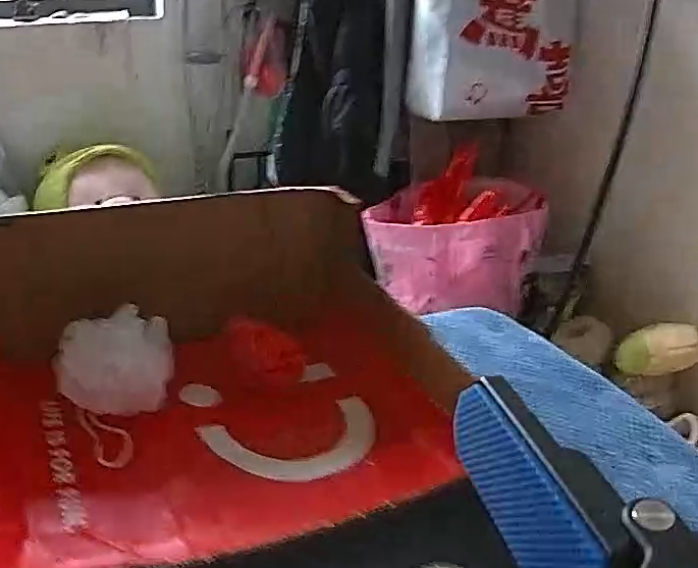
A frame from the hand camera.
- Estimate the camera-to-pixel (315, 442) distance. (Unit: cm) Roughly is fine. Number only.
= 47
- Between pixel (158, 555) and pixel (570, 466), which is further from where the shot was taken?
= pixel (158, 555)
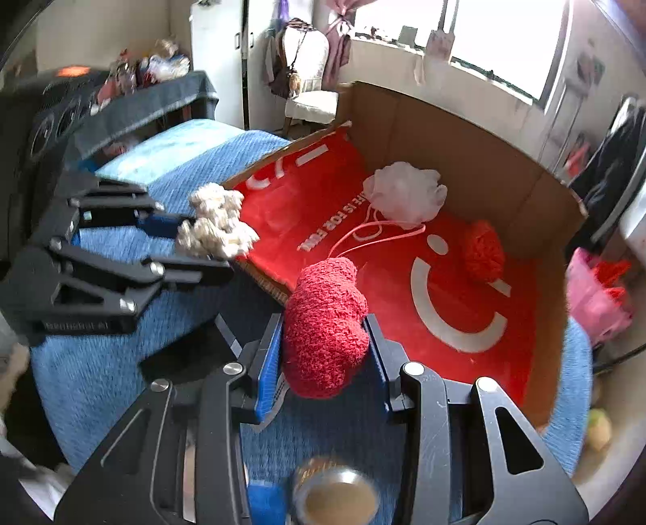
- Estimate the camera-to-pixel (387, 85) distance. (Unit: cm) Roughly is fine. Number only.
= 160
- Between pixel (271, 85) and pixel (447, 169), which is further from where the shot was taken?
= pixel (271, 85)
